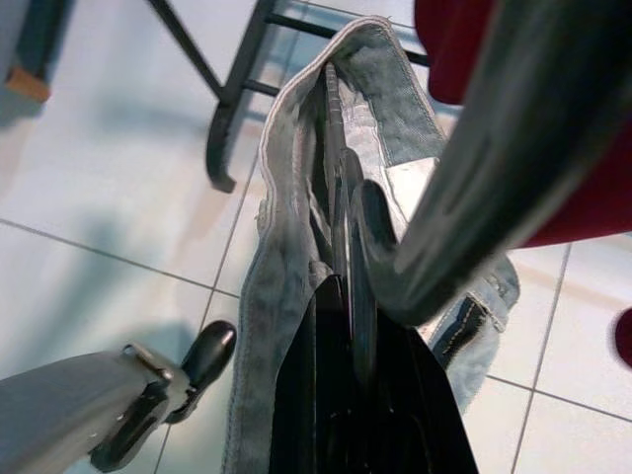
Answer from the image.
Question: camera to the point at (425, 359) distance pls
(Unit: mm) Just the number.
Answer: 72

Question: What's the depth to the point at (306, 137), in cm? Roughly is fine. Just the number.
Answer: 15

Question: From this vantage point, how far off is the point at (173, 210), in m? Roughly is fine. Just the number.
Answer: 0.70

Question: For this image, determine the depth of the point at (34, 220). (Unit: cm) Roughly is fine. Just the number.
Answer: 71

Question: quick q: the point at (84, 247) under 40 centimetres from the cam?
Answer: No

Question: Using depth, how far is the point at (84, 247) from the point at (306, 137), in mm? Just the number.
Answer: 693

